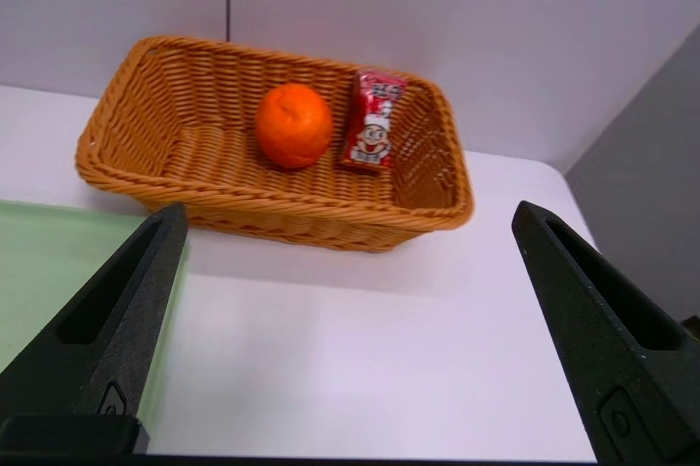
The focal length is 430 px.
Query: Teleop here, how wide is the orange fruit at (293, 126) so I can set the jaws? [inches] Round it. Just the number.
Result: 3
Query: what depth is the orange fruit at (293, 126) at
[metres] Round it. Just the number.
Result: 0.36
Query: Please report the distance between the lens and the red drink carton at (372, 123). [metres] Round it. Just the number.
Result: 0.38
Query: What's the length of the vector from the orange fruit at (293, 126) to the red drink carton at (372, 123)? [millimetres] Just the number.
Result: 72
